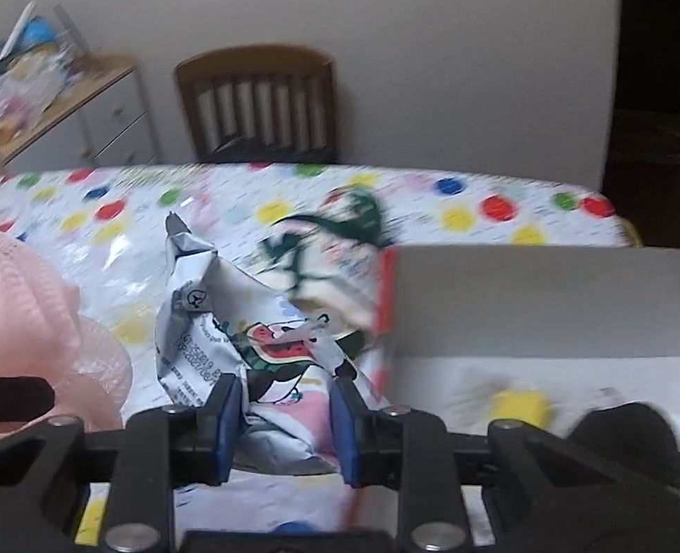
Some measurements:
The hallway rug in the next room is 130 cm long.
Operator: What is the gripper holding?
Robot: A crumpled, printed packet
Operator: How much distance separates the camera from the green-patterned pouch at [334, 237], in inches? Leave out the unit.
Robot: 18.5
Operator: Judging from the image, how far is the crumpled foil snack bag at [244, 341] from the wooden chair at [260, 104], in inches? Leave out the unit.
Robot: 49.3
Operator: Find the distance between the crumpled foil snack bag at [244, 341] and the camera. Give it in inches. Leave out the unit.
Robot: 6.2
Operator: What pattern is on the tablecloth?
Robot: Multicolored dots on white
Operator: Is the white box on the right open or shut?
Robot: Open
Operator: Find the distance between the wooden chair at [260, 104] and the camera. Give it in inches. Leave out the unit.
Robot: 51.4
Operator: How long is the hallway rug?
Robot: 130 cm
